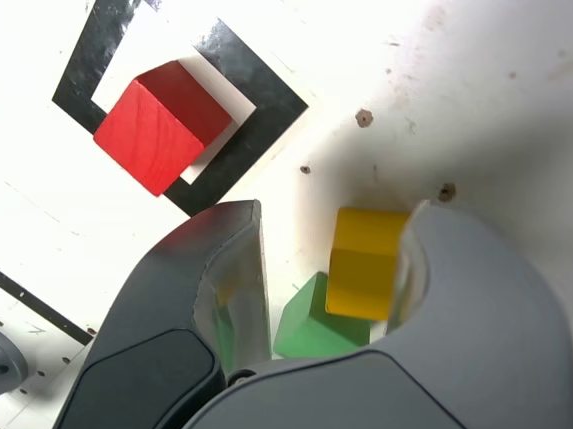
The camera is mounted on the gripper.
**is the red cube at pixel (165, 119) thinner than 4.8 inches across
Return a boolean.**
true

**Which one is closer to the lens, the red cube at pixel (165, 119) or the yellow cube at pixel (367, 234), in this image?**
the red cube

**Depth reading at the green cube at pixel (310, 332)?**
about 8 inches

